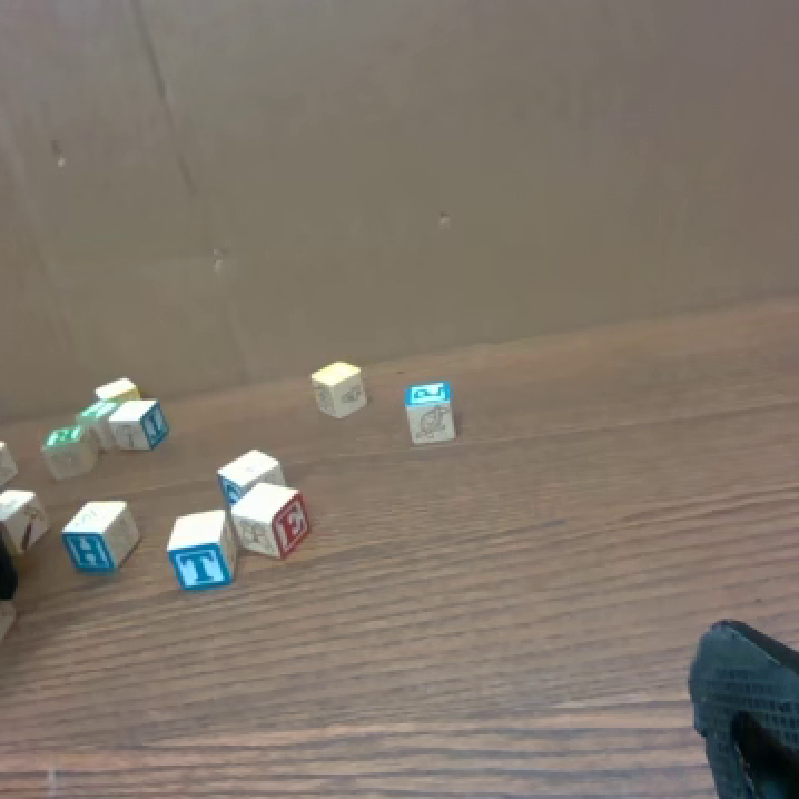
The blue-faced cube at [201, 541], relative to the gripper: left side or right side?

Left.

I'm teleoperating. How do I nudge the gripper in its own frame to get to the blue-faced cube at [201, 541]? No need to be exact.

0.08 metres left; 0.17 metres down; 0.25 metres forward.

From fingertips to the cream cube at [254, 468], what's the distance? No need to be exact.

0.36 metres.

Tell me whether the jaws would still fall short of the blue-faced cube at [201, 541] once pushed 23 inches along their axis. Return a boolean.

False

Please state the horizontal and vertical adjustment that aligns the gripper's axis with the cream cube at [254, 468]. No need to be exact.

0.06 metres left; 0.16 metres down.

